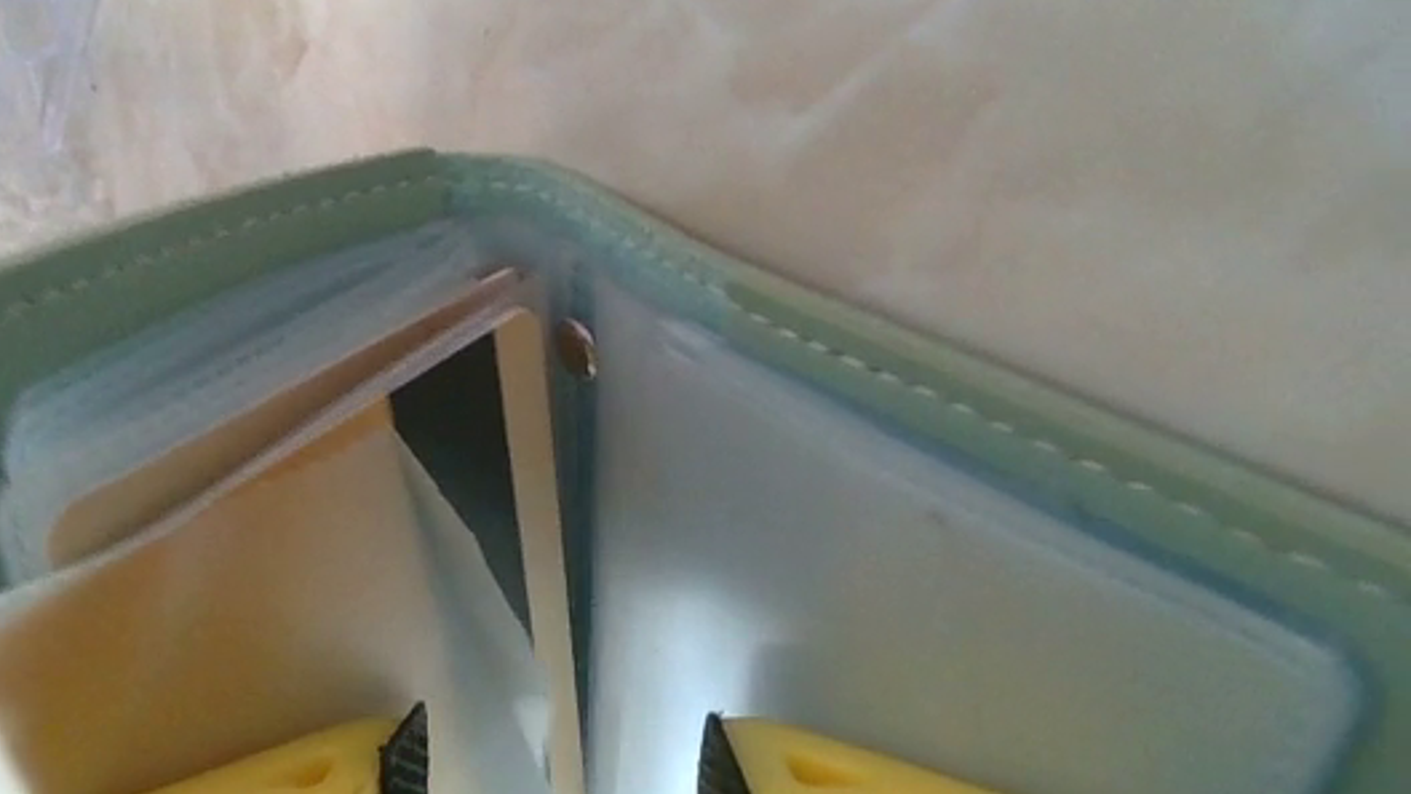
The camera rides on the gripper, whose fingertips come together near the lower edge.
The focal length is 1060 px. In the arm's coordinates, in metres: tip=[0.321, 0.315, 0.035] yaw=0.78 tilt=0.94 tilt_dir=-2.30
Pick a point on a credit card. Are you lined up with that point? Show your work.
Credit card: pixel (546, 522)
Where the gripper would land, going straight down: (699, 688)
Error right in the picture ≈ -0.015 m
Error up in the picture ≈ 0.013 m
Picture right, in the arm's axes = (cos(yaw), sin(yaw)) = (cos(0.78), sin(0.78)) = (0.711, 0.703)
Picture up, in the arm's axes = (-sin(yaw), cos(yaw)) = (-0.703, 0.711)
Move = error right × picture right + error up × picture up = -0.015 × (0.711, 0.703) + 0.013 × (-0.703, 0.711) = (-0.020, -0.001) m
Target = tip + move = (0.321, 0.315) + (-0.020, -0.001) = (0.301, 0.314) m
Length of the move = √((-0.020)² + (-0.001)²) = 0.02002 m
Lined up (within 0.02 m)? 0.02002 ≥ 0.02, so no
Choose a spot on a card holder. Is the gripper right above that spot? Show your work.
Card holder: pixel (984, 455)
Where the gripper would land, going straight down: (699, 688)
Error right in the picture ≈ 0.020 m
Error up in the picture ≈ 0.035 m
Picture right, in the arm's axes = (cos(yaw), sin(yaw)) = (cos(0.78), sin(0.78)) = (0.711, 0.703)
Picture up, in the arm's axes = (-sin(yaw), cos(yaw)) = (-0.703, 0.711)
Move = error right × picture right + error up × picture up = 0.020 × (0.711, 0.703) + 0.035 × (-0.703, 0.711) = (-0.010, 0.039) m
Target = tip + move = (0.321, 0.315) + (-0.010, 0.039) = (0.311, 0.354) m
Length of the move = √((-0.010)² + 0.039²) = 0.040 m
Lined up (within 0.02 m)? 0.040 ≥ 0.02, so no
